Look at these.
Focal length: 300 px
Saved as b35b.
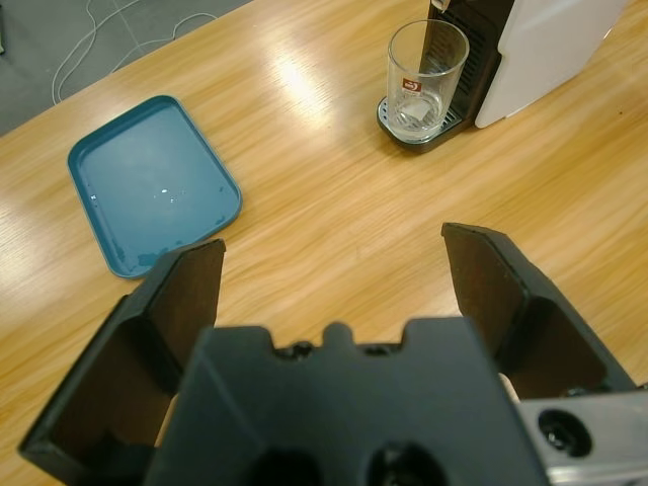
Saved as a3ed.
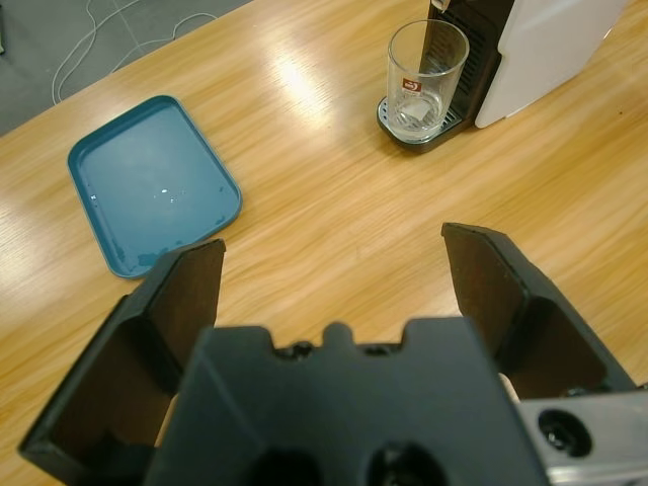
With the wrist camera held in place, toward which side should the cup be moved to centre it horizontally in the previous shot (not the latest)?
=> left
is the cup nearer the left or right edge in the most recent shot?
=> right
